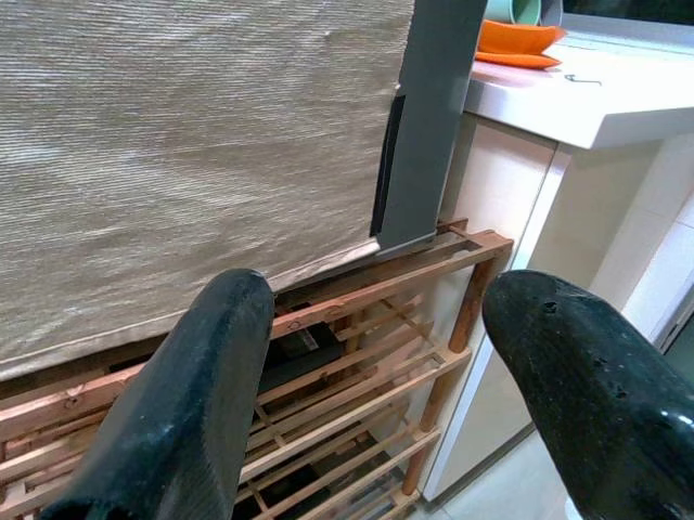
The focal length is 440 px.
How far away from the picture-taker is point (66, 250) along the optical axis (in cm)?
23.4

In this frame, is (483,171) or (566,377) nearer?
(566,377)

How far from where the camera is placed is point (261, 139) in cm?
26.8

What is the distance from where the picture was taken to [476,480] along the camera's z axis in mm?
880

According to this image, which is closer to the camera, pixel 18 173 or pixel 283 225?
pixel 18 173

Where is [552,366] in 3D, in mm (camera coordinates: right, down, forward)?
(35, 19, 75)

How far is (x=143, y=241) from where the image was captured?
255 mm

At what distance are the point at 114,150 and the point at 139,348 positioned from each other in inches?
5.44

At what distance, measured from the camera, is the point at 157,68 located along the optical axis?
0.22 metres

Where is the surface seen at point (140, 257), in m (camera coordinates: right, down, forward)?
(-0.121, 0.002, 0.258)

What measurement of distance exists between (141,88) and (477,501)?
91.8cm

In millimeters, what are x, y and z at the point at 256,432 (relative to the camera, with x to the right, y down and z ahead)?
(-98, 190, 472)

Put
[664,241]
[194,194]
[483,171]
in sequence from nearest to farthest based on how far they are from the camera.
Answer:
[194,194], [483,171], [664,241]

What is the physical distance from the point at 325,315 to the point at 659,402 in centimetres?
32.3

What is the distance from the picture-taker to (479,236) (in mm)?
508

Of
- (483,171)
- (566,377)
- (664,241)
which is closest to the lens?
(566,377)

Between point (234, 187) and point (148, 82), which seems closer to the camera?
point (148, 82)

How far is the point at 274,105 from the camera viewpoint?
26.3 centimetres

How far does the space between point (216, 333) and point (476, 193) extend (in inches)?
19.54

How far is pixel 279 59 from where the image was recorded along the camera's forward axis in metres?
0.25

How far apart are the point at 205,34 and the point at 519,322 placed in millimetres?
213

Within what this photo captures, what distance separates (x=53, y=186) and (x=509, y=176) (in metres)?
0.43

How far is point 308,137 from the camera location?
0.945 ft
